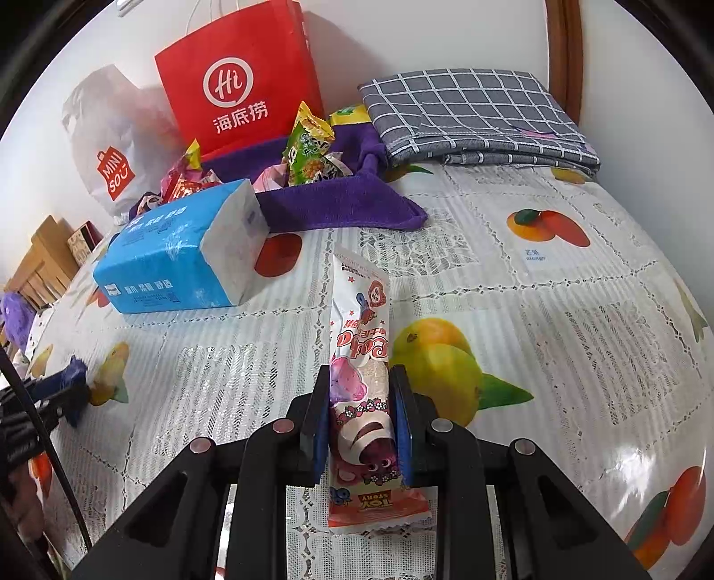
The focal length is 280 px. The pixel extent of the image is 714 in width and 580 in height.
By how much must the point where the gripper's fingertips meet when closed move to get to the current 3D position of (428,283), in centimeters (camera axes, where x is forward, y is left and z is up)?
(3.3, -3.8, 4.8)

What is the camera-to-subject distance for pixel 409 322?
14.6 cm

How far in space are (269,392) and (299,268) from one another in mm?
92

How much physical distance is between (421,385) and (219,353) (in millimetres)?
118

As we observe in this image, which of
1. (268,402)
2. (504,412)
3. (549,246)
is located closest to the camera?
(504,412)

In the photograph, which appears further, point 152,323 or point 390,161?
point 390,161

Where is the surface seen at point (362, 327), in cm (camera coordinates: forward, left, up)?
(11.2, 0.0, -1.0)

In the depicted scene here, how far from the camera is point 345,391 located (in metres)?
0.10

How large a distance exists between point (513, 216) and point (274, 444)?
22.9 cm

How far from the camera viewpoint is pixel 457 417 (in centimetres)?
10.8

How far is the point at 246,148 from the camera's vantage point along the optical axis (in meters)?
0.35

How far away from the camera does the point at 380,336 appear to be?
114 millimetres

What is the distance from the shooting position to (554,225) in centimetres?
18.5

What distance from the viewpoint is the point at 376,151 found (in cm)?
23.0

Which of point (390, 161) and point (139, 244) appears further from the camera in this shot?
point (390, 161)

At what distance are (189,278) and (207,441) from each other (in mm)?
125

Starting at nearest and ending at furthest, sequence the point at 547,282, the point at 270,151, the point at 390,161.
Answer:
the point at 547,282 → the point at 390,161 → the point at 270,151

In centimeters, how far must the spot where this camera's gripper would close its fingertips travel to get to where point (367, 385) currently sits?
3.0

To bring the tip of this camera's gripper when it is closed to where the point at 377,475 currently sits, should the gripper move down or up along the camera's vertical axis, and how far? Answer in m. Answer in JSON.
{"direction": "down", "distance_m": 0.028}

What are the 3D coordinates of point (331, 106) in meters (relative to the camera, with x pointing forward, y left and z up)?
(0.395, 0.056, 0.348)

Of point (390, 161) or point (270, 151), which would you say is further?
point (270, 151)

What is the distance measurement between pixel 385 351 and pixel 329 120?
388mm

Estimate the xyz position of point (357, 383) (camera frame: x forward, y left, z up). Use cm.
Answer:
(10.1, 0.2, -3.0)

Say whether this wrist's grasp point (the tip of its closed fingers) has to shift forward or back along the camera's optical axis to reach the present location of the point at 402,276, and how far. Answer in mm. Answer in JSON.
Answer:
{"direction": "forward", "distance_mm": 41}

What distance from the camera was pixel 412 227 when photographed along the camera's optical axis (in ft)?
0.64

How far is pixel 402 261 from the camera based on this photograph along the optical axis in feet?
0.59

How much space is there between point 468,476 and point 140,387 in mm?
200
